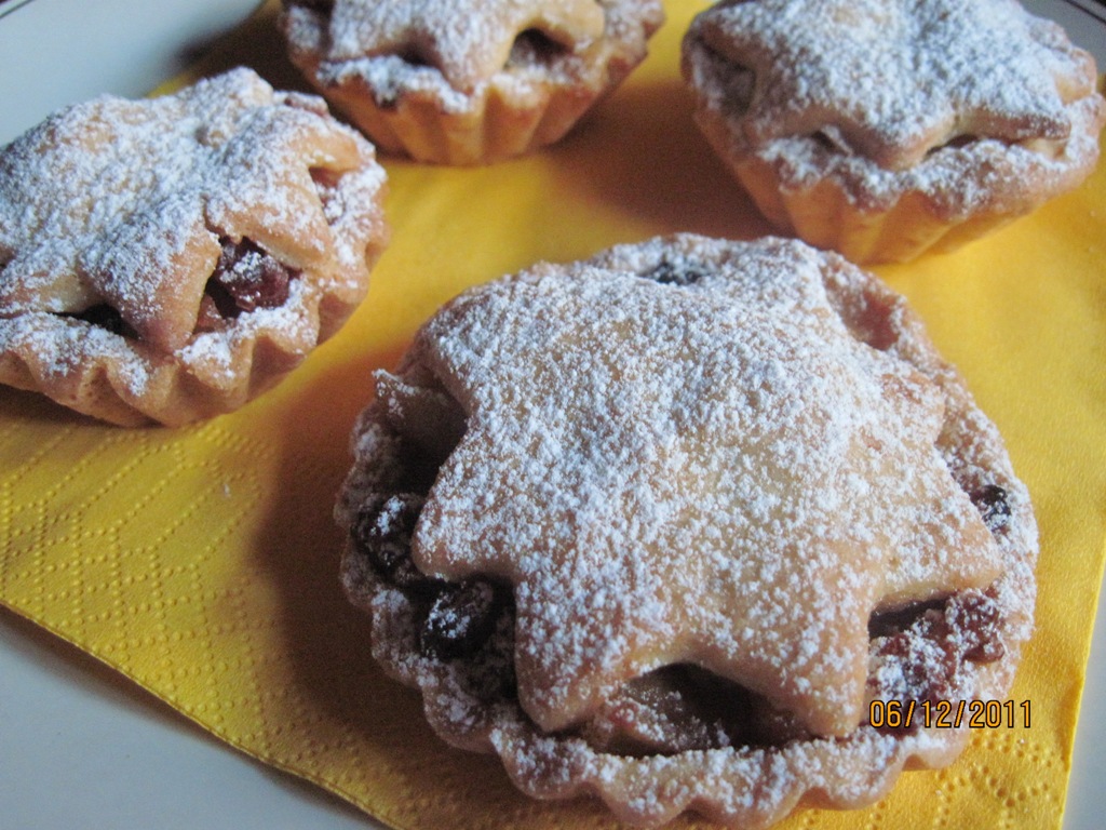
the dark berry filling at (392, 541) → the star-shaped pastry top at (688, 476) length:
29 millimetres
closest to lens, point (454, 99) or the dark berry filling at (392, 541):
the dark berry filling at (392, 541)
farthest of the star-shaped pastry top at (688, 476) and point (1054, 304):
point (1054, 304)
est. distance point (473, 541) to point (502, 466):
8 millimetres
